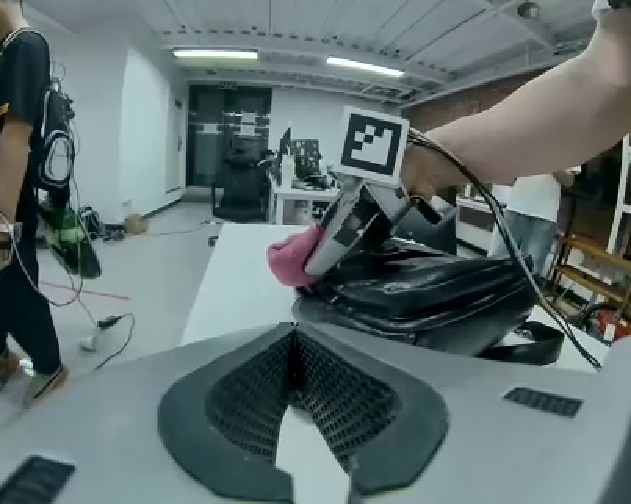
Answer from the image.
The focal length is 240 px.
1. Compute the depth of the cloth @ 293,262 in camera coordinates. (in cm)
about 26.8cm
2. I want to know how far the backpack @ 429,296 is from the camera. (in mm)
about 181mm
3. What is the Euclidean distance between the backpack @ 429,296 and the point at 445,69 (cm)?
about 479.6cm
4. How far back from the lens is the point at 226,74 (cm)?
about 357.9cm
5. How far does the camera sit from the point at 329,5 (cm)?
about 183.1cm
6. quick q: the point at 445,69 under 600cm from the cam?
yep
